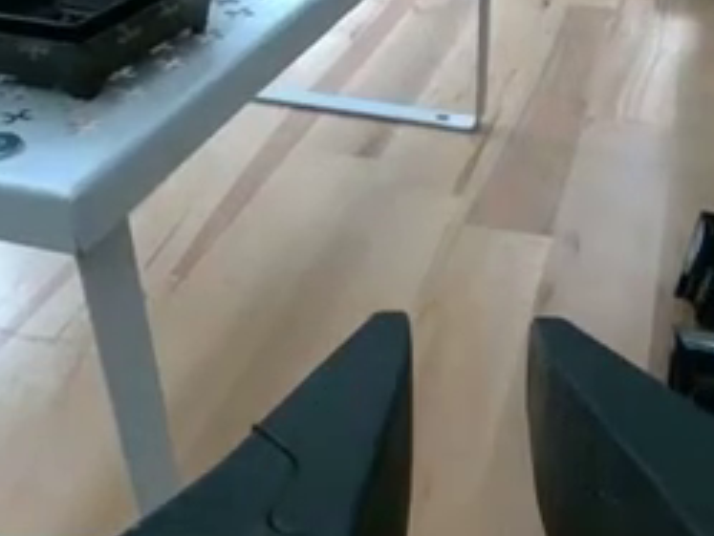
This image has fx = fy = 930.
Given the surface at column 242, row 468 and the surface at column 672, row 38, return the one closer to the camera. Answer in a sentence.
The surface at column 242, row 468 is in front.
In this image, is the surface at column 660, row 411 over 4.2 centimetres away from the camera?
yep
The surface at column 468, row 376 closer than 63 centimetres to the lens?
yep
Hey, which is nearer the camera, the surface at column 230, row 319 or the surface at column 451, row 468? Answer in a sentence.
The surface at column 451, row 468 is nearer the lens.
